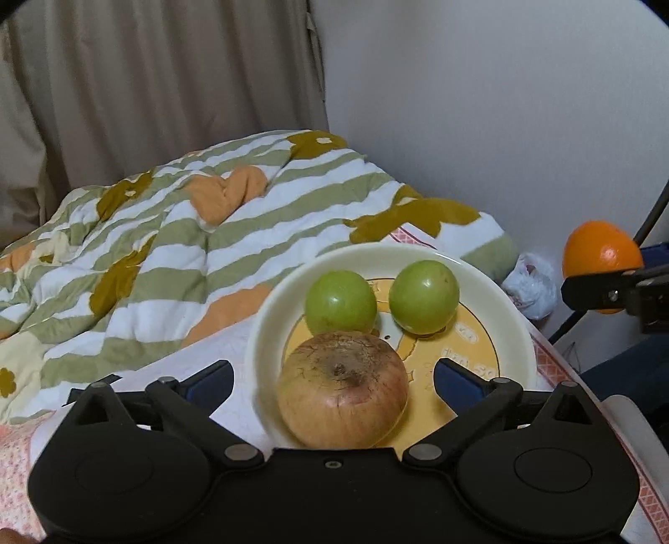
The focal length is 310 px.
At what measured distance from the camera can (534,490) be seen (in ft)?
0.137

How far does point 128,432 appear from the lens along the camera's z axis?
59 mm

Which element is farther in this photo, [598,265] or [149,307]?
[149,307]

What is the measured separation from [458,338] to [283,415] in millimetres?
146

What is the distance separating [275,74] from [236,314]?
109.8 cm

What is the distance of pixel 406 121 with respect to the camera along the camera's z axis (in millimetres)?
789

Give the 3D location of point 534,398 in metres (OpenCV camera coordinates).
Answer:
(0.069, 0.036, 0.087)

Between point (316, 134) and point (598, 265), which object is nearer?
point (598, 265)

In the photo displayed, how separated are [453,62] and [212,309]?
0.740 meters

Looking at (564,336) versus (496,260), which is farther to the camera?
(564,336)

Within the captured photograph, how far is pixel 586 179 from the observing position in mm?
423

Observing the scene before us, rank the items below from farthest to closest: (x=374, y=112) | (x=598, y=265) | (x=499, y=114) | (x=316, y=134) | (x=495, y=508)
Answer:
(x=316, y=134) > (x=374, y=112) > (x=499, y=114) > (x=598, y=265) > (x=495, y=508)

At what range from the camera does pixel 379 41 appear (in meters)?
0.681

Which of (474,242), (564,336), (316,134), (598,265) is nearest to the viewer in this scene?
(598,265)

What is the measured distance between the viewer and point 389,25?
2.020 feet

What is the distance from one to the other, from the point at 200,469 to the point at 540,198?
723 mm

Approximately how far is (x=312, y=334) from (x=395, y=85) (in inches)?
32.56

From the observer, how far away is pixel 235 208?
0.699 meters

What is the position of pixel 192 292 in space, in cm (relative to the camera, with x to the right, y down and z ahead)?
(-25.1, 0.0, 51.4)

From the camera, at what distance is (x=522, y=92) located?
1.479 ft

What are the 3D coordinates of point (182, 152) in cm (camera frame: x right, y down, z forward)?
(-61.1, -55.9, 106.2)

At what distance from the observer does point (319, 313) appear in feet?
0.673

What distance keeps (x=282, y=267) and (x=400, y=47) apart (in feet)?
2.253
